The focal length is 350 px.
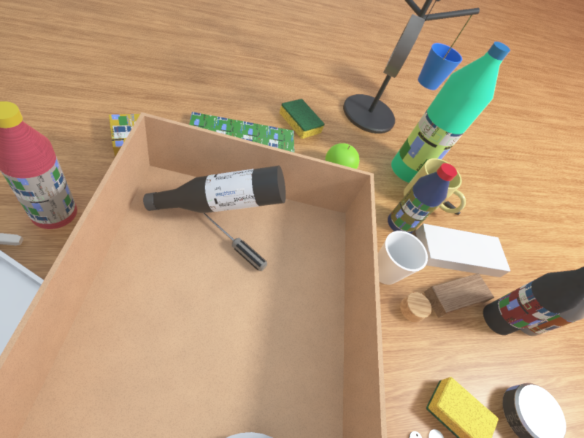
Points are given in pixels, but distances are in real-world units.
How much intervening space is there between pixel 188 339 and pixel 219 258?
0.137 meters

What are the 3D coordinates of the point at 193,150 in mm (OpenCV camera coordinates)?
(-170, -120, 607)

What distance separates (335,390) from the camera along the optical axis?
50.8 cm

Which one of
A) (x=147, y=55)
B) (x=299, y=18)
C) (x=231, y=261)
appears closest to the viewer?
(x=231, y=261)

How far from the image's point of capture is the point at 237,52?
0.937 metres

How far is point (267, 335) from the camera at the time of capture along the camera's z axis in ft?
1.733

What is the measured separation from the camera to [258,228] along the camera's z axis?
63.2 cm

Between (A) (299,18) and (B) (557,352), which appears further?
(A) (299,18)

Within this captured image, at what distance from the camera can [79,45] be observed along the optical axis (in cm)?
79.4

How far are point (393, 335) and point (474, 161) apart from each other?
0.580 metres

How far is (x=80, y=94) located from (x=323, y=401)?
731 millimetres

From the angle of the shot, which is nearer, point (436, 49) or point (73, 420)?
point (73, 420)

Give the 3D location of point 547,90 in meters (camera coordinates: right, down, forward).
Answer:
(0.949, -0.477, 1.301)

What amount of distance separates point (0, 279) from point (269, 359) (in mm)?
388

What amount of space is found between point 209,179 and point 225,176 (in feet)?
0.086

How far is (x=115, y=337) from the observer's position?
0.475 meters

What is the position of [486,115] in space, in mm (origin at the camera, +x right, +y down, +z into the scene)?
(601, -319, 1081)

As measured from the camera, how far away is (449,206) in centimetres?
78.8

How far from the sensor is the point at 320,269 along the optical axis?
61.7 centimetres

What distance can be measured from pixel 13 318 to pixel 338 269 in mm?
480

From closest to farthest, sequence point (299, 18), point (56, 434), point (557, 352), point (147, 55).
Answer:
point (56, 434), point (557, 352), point (147, 55), point (299, 18)

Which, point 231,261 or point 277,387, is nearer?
point 277,387

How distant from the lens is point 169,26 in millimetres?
925
